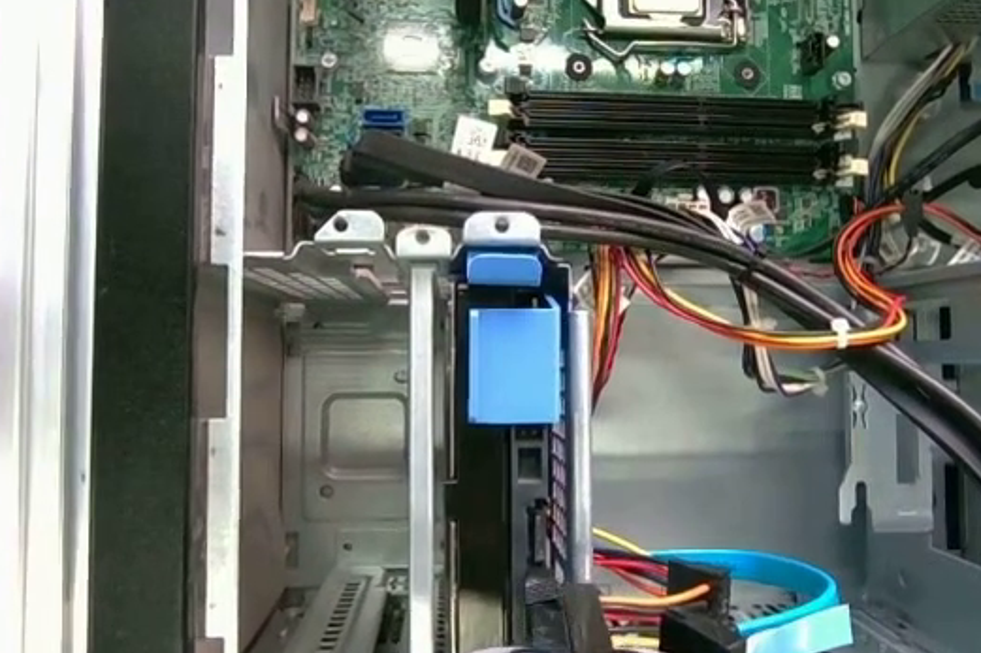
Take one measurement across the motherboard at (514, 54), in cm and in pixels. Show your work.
True size ~ 24.5 cm
Opposite edges: (294, 54), (853, 54)
Apparent size = 853 - 294 = 559 px
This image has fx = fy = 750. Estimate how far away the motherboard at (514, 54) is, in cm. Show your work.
Distance = focal length * true size / apparent size = 750 * 24.5 / 559 = 32.9 cm
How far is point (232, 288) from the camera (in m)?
0.155
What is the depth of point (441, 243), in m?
0.168
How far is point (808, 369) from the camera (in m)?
0.301
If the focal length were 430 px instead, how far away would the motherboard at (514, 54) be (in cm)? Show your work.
Distance = focal length * true size / apparent size = 430 * 24.5 / 559 = 18.8 cm
